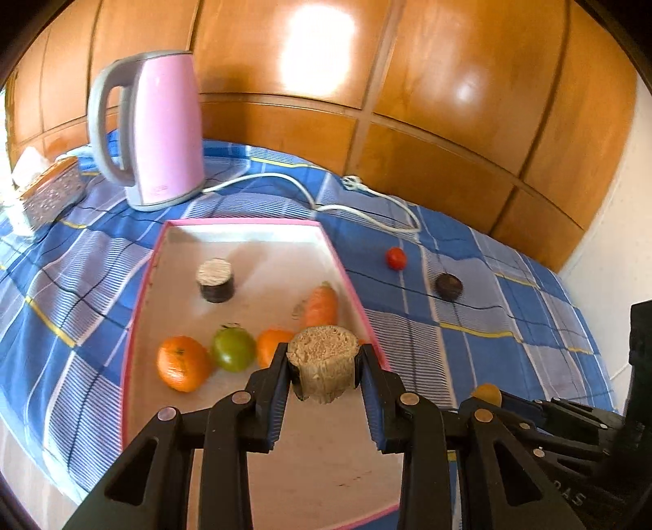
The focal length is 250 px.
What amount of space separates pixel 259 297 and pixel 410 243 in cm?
24.1

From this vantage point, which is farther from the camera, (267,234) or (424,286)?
(424,286)

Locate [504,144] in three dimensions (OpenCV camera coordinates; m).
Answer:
(0.384, -0.297, 0.366)

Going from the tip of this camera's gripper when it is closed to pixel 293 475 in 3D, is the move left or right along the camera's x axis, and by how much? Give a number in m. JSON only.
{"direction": "left", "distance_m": 0.019}

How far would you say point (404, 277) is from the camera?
313 millimetres

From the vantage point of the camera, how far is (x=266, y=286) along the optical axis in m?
0.242

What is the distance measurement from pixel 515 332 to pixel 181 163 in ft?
1.785

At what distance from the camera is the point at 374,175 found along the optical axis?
470mm

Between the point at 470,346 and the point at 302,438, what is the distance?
0.701 ft

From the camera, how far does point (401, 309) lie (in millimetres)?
271

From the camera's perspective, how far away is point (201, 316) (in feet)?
0.655

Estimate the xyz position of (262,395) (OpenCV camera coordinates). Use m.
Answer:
(-0.021, 0.039, 0.079)

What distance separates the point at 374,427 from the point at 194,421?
0.204ft

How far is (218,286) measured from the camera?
0.200 meters

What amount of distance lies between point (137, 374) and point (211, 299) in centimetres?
9.6

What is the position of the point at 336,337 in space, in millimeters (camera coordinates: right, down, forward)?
(6, 23, 109)

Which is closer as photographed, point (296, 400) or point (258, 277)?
point (296, 400)

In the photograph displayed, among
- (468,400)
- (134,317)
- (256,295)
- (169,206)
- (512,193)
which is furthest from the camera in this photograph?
(512,193)

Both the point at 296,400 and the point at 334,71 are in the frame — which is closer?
the point at 296,400

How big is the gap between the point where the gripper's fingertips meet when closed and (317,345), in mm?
27

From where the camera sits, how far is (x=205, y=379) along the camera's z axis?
15.2 cm

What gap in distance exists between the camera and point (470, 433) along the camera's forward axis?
0.194ft

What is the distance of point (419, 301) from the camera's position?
28.9 cm

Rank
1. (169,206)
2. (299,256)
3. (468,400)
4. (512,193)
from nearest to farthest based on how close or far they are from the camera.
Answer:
(468,400)
(299,256)
(169,206)
(512,193)

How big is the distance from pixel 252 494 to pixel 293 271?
21.4 cm

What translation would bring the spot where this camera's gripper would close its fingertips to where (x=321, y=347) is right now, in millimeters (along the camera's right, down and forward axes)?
(-1, -8, -27)

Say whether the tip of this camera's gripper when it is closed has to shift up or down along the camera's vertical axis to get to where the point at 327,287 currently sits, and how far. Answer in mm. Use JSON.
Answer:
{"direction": "up", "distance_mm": 32}
